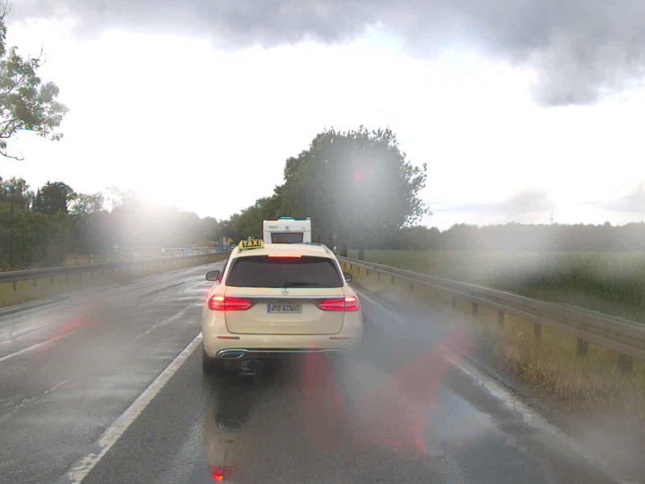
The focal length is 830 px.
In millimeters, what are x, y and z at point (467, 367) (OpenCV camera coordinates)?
(1799, 1482, 10276)

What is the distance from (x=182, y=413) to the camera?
743 centimetres

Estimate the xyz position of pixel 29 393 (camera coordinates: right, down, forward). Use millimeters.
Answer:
(-2956, 1458, 8389)

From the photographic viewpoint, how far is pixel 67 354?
1143 cm

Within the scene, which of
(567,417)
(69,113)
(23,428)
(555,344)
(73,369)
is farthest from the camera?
(69,113)

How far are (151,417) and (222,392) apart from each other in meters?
1.27

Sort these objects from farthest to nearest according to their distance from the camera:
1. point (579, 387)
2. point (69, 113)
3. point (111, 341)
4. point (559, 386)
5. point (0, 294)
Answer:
point (69, 113) > point (0, 294) > point (111, 341) > point (559, 386) > point (579, 387)

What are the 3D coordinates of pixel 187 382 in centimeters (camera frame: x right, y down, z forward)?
(-146, 144, 895)

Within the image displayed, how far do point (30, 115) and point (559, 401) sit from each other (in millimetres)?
27046

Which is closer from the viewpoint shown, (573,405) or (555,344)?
(573,405)

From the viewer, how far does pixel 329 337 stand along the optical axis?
340 inches

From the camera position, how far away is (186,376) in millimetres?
9251

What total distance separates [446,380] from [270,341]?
6.84 feet

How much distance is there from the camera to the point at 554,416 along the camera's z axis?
24.4 ft

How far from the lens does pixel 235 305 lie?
28.5 feet

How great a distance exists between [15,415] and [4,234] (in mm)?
58136

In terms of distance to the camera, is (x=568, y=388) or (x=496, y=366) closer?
(x=568, y=388)

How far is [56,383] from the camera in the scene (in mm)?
8969

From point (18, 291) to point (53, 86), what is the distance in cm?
893

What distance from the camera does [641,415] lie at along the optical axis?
674 cm

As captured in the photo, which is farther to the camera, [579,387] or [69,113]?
[69,113]

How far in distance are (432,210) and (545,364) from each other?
201ft

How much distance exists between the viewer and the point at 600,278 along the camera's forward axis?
28872 mm
